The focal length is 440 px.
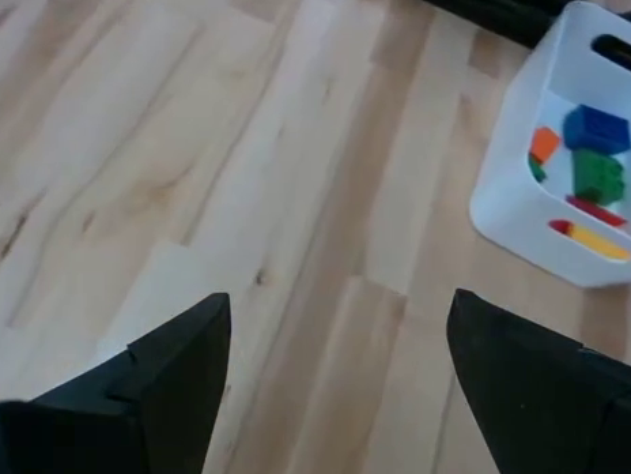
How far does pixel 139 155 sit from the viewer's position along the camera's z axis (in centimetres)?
31.0

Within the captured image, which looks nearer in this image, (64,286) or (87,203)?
(64,286)

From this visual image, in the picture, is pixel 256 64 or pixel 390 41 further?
pixel 390 41

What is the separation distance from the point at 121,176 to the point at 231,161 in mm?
78

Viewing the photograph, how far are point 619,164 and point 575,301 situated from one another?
0.429ft

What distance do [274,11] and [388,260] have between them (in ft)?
0.80

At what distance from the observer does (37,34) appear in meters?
0.33

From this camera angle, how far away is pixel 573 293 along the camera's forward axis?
35.4 cm

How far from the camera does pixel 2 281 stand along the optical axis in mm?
259

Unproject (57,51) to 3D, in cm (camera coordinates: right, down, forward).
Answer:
(-19.6, -14.1, 32.4)

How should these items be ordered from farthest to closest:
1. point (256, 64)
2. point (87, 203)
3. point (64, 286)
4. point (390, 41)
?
point (390, 41) → point (256, 64) → point (87, 203) → point (64, 286)

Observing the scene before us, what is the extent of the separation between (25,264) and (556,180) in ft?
1.36

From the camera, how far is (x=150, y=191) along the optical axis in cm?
30.3

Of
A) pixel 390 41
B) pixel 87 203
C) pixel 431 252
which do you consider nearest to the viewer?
pixel 87 203

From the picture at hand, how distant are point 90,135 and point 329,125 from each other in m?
0.18

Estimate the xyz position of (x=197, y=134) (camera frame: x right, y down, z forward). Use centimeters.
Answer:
(-8.9, -7.7, 32.7)

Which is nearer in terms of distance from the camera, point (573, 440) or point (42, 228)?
point (573, 440)

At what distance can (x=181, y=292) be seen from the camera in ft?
0.93

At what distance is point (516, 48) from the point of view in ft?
1.46

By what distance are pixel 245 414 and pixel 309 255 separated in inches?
4.45

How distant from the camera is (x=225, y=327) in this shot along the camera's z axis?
9.6cm

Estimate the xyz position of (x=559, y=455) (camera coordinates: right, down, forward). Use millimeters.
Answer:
(37, 33, 68)

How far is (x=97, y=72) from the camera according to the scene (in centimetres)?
32.6
